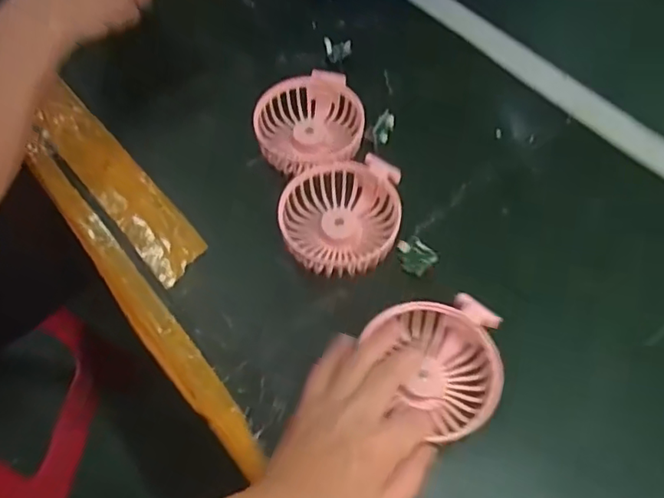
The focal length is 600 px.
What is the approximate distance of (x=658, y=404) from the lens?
0.389m

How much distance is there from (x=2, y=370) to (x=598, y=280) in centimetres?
70.0

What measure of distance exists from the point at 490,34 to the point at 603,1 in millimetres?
548

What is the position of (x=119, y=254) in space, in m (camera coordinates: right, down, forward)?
(-0.162, 0.004, 0.456)

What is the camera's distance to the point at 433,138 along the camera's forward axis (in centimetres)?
51.9

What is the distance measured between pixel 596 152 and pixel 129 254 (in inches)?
15.26

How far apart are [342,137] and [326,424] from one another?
263 mm

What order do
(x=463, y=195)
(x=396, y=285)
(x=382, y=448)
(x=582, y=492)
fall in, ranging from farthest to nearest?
1. (x=463, y=195)
2. (x=396, y=285)
3. (x=582, y=492)
4. (x=382, y=448)

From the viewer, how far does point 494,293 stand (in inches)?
17.02

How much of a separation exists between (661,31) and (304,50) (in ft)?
2.304

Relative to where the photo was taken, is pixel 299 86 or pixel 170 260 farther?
pixel 299 86

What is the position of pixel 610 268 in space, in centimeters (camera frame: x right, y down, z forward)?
(20.4, 1.4, 43.9)

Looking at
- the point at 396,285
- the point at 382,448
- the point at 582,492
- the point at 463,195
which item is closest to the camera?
the point at 382,448

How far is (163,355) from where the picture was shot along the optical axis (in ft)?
1.372

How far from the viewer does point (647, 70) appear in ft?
3.284

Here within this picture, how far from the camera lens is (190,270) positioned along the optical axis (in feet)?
1.487

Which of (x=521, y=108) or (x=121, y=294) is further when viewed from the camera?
(x=521, y=108)

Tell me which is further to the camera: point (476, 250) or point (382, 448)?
point (476, 250)

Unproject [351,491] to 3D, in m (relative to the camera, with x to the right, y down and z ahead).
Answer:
(0.010, 0.128, 0.317)

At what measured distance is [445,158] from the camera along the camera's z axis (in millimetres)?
508

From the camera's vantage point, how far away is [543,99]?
0.535 metres

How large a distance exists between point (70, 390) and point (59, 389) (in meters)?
0.022

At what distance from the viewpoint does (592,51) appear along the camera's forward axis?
3.432ft
